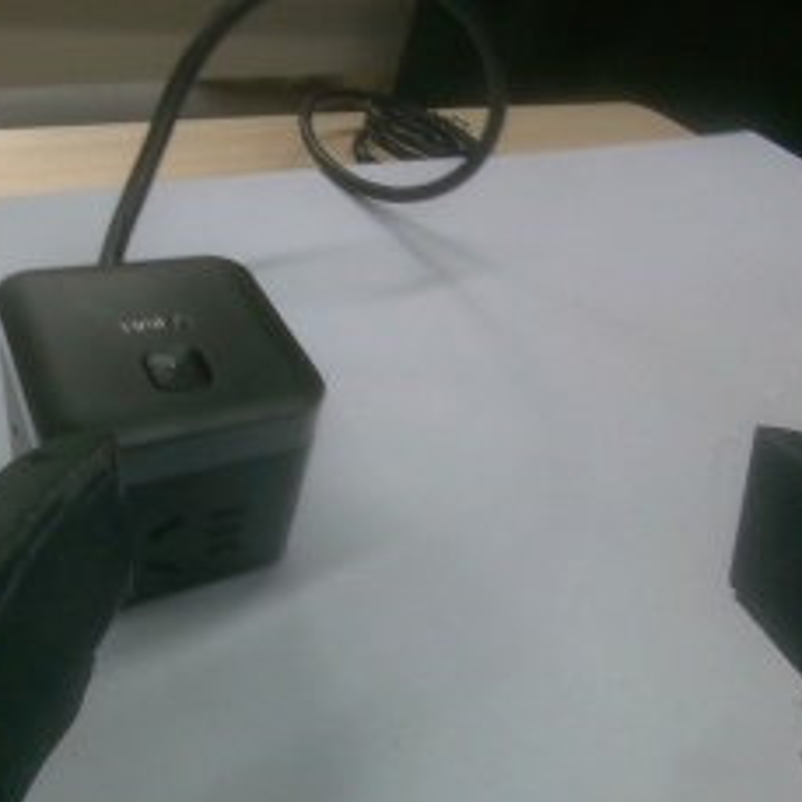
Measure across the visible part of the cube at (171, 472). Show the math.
True size ≈ 7.7 cm
Endpoints: (153, 264), (182, 588)
Size in pixels = √((182 − 153)² + (588 − 264)²) = 325 px
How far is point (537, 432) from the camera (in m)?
0.259
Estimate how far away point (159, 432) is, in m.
0.146
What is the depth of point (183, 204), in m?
0.317
